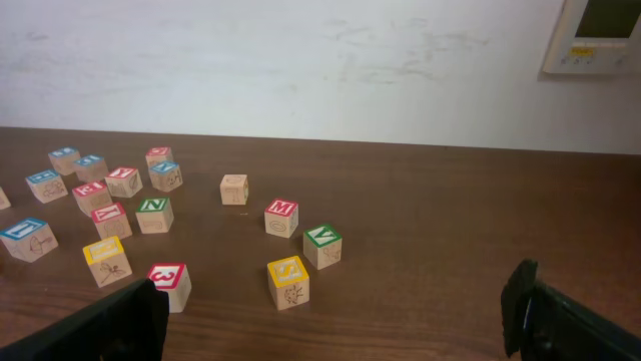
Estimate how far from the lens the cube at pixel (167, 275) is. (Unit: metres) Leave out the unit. 0.283
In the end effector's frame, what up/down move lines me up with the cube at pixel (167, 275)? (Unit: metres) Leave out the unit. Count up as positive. -0.122
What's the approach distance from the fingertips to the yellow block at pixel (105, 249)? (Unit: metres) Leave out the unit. 0.181
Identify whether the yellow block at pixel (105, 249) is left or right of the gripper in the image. left
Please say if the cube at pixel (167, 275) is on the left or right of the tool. left
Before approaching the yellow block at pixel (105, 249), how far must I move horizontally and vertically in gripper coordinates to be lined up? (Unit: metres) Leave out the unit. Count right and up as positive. (-0.205, -0.118)
